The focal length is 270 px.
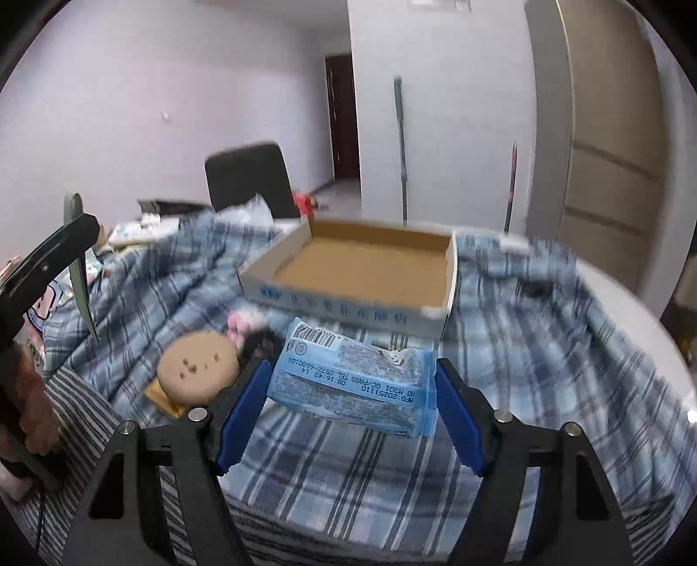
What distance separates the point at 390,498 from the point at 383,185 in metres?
1.459

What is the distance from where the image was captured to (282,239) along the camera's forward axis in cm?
38.3

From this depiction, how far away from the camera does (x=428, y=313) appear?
23.6 cm

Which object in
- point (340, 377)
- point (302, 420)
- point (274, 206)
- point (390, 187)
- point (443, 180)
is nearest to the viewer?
point (340, 377)

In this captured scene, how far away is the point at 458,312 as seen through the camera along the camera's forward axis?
287 mm

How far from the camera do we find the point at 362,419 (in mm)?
101

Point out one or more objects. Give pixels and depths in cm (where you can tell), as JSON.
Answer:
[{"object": "pink hair tie", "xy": [242, 325]}, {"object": "round tan plush", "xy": [198, 366], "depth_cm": 19.9}, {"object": "open cardboard box", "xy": [362, 270], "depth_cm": 36.8}, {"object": "gold packet", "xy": [164, 399], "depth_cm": 18.1}, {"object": "dark chair", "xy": [248, 179], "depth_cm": 103.5}, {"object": "light blue tissue packet", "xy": [355, 377], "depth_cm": 10.5}]

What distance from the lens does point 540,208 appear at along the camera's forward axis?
980mm

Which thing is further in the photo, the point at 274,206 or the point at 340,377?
the point at 274,206

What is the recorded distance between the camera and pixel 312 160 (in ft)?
10.968

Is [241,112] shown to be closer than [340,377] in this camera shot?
No

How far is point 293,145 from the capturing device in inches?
112.93

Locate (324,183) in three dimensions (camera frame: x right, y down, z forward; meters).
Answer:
(-0.338, -1.615, 3.824)

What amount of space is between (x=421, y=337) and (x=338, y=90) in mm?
4308

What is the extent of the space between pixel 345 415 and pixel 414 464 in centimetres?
10.0

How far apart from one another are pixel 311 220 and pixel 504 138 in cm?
121.8

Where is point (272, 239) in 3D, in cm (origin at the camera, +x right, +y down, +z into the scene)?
(-12.4, -8.6, 43.0)

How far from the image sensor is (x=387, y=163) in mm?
1318
